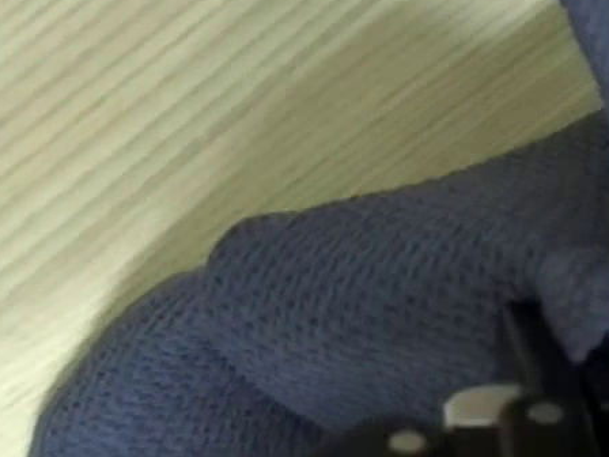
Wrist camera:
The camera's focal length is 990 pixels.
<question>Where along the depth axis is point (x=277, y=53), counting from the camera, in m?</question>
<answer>Roughly 0.295 meters.</answer>
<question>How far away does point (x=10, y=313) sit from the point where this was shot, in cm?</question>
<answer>That's 29.6 centimeters.</answer>
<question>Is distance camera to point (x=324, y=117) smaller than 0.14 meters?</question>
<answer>no</answer>
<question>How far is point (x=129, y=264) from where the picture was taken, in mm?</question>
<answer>299 millimeters or so.</answer>
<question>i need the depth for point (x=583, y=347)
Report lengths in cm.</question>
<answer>About 14.4 centimeters.</answer>
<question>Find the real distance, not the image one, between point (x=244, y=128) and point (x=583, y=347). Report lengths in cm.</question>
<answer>approx 17.2 centimeters</answer>
